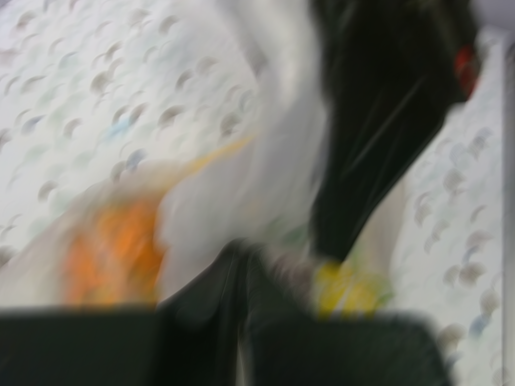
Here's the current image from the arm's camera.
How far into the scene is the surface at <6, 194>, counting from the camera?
Roughly 306 mm
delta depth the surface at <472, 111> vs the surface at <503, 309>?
Roughly 130 mm
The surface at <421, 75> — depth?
Roughly 114 mm
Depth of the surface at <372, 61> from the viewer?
Roughly 116 mm
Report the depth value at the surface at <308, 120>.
Roughly 105 mm
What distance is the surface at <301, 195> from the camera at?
Roughly 119 mm
